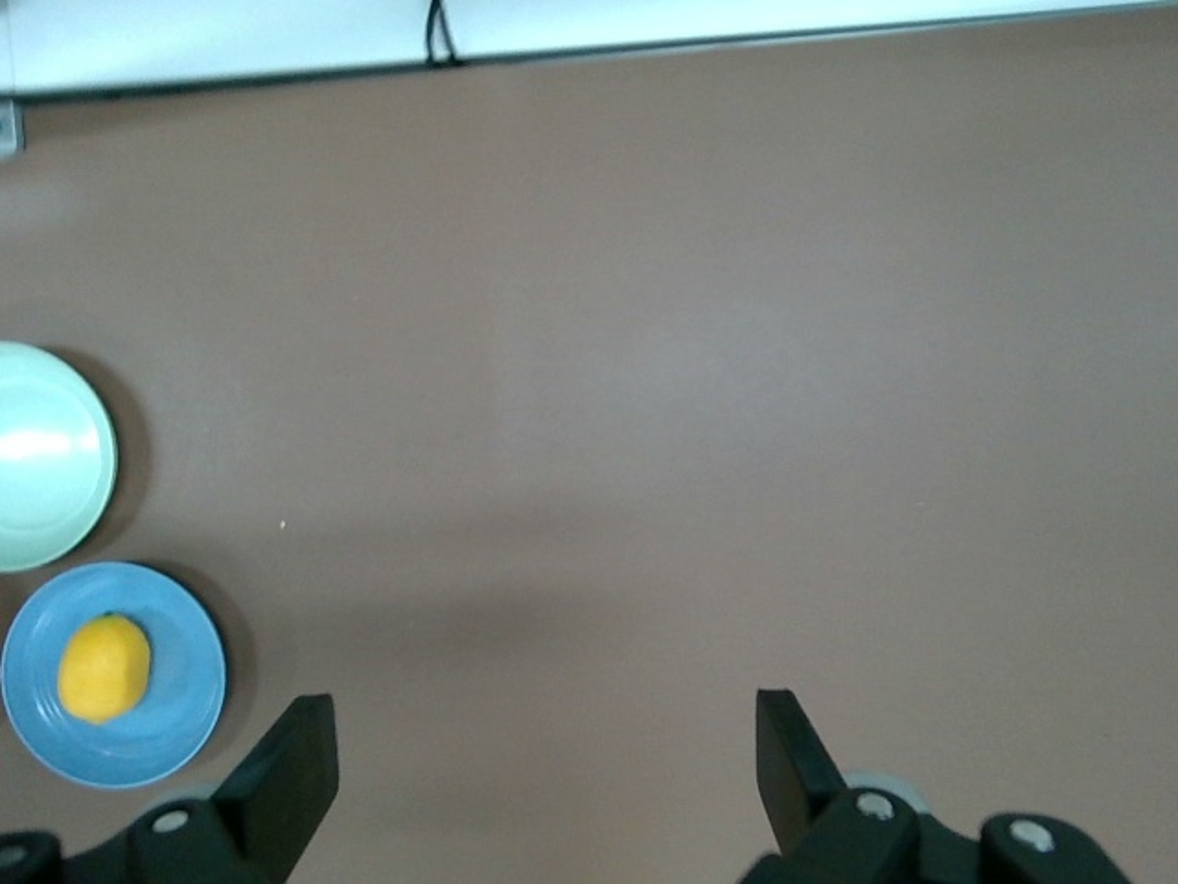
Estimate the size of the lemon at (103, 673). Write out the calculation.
Physical span ≈ 8.8 cm
Opposite edges: (103, 616), (103, 722)
Span in pixels = 722 − 616 = 106 px
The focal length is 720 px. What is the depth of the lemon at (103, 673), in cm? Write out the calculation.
Depth = focal length × physical span / span in pixels = 720 × 8.8 / 106 = 59.8 cm
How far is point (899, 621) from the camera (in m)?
0.615
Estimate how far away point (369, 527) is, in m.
0.628
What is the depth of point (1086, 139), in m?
0.596
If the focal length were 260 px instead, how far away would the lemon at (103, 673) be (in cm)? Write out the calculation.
Depth = focal length × physical span / span in pixels = 260 × 8.8 / 106 = 21.6 cm
